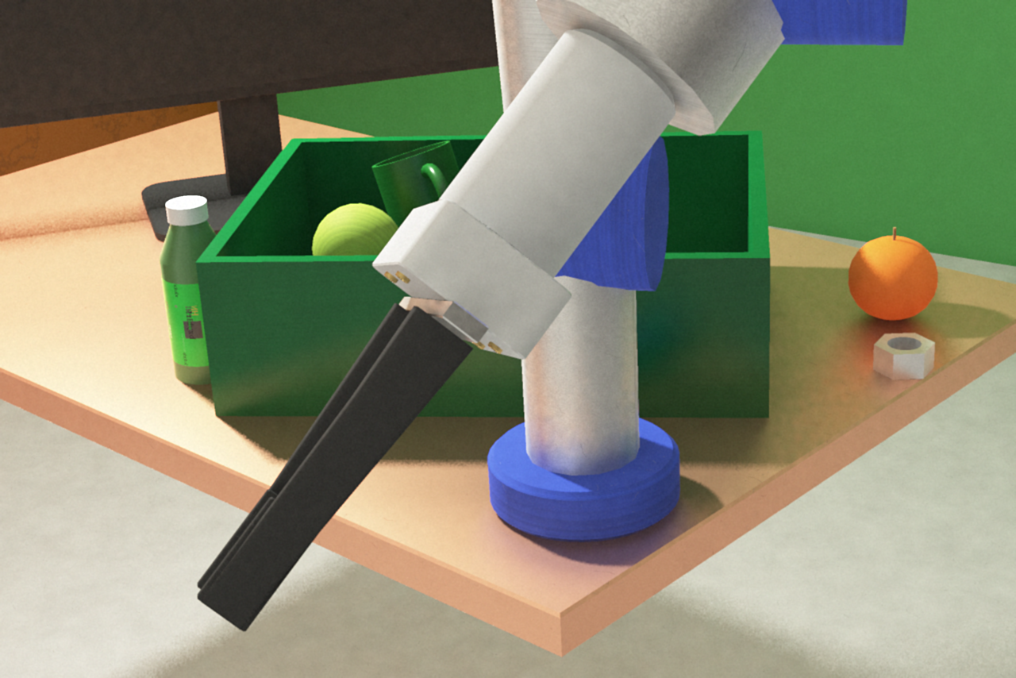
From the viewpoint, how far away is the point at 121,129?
456.5cm

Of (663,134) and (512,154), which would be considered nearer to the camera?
(512,154)

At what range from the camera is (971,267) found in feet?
12.130

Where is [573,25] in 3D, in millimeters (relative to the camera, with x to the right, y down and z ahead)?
(21, -101, 568)

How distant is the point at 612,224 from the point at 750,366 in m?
0.249

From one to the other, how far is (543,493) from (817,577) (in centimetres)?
159.3

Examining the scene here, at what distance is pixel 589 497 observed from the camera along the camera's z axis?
3.513ft

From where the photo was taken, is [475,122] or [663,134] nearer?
[663,134]

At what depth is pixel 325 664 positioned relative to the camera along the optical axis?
244.2 centimetres

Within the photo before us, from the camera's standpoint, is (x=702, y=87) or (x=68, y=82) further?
(x=68, y=82)

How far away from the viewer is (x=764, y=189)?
4.327ft

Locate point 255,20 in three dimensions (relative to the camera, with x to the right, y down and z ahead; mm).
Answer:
(-238, -301, 1660)

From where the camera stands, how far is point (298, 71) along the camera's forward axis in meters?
1.690

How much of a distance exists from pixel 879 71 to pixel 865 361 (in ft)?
8.274

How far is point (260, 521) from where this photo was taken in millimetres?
537

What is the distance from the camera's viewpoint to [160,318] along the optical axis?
1.464 metres

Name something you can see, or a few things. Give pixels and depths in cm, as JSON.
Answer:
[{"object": "nut", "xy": [903, 356], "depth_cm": 127.2}]

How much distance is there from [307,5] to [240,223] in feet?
1.408
